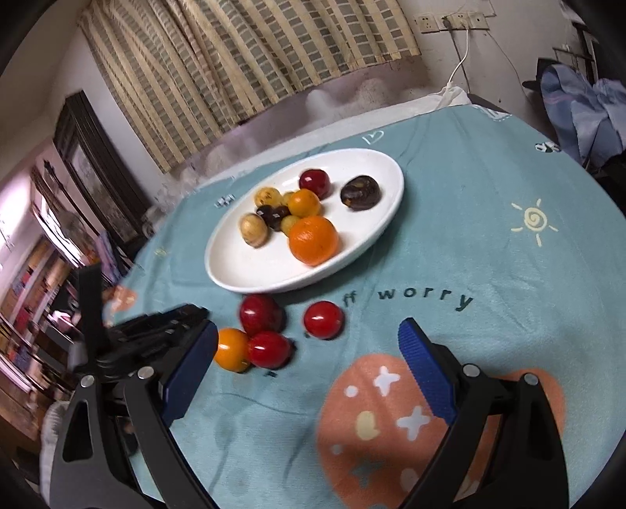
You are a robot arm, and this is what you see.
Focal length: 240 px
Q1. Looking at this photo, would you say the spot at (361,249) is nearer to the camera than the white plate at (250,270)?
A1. yes

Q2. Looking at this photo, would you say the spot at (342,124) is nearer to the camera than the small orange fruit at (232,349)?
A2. no

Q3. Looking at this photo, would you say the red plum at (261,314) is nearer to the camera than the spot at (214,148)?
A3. yes

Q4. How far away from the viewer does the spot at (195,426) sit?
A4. 0.160 meters

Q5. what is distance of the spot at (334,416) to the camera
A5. 0.129 meters

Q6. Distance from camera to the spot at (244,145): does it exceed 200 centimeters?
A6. no

